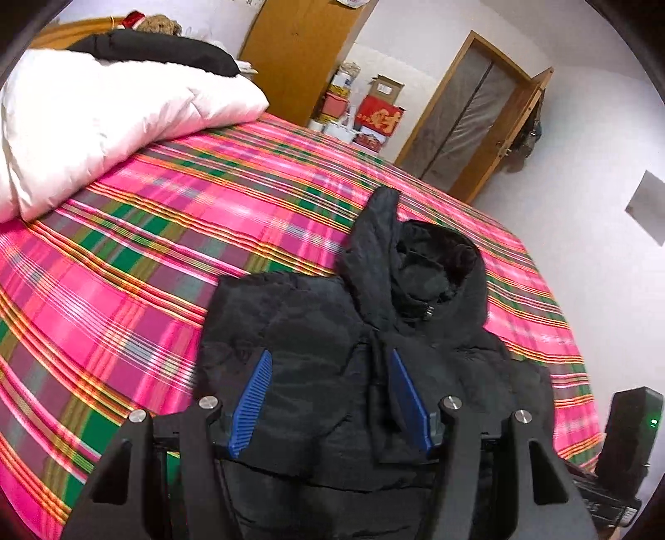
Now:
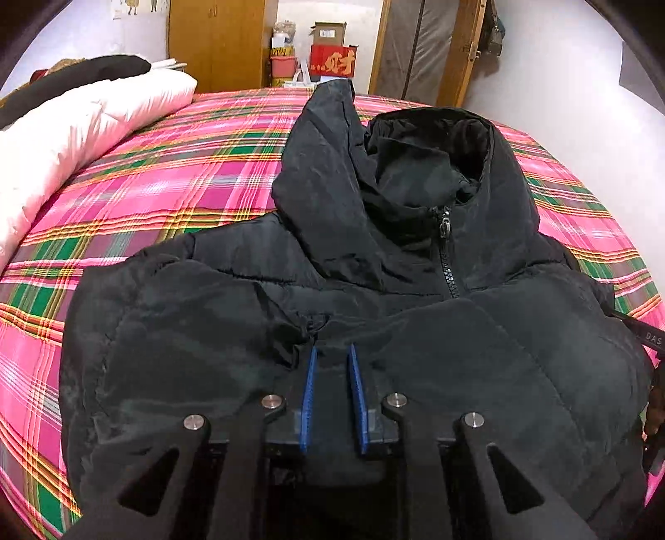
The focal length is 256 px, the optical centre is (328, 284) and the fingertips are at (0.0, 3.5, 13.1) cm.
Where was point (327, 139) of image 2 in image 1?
[379, 240]
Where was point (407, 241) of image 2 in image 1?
[405, 316]
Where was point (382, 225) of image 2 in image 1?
[395, 303]
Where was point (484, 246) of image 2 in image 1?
[447, 330]
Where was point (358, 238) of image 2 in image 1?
[385, 307]
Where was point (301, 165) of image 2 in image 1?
[363, 258]
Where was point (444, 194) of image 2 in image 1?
[433, 293]
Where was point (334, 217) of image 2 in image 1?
[375, 292]
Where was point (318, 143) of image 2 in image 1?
[374, 242]
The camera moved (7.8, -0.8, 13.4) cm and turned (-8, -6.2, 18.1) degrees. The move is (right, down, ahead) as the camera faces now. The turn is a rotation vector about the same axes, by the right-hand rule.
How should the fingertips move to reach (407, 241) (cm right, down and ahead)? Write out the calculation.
Same point in image 1: (405, 316)
Lens distortion: too large to triangulate
Estimated depth: about 17.6 cm
Right of the camera: about 5.7 cm
Down from the camera: about -3.1 cm
From the fingertips = (right, down, depth) - fingertips = (5.7, -3.1, 17.6) - (0.0, 3.5, 13.1) = (5.7, -6.6, 4.5) cm
Is that point where the fingertips would close? no
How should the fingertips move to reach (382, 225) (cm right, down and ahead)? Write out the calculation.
Same point in image 1: (395, 303)
Lens distortion: small
Corrected for the turn = (395, 303) rotated by (8, 6.2, -18.1) degrees = (423, 241)
Parallax in x = 423 - 382 = 41 px
Pixels from centre = 423 - 328 = 95 px
Depth = (focal length * move right - pixels from centre * move ahead) / parallax = (256 * 7.8 - 95 * 13.4) / 41 = (1996.8 - 1273) / 41 = 723.8 / 41 = 17.7 cm
Right of the camera: about 3.9 cm
Down from the camera: about -4.3 cm
From the fingertips = (right, down, depth) - fingertips = (3.9, -4.3, 17.7) - (0.0, 3.5, 13.1) = (3.9, -7.8, 4.6) cm
Is that point where the fingertips would close? no
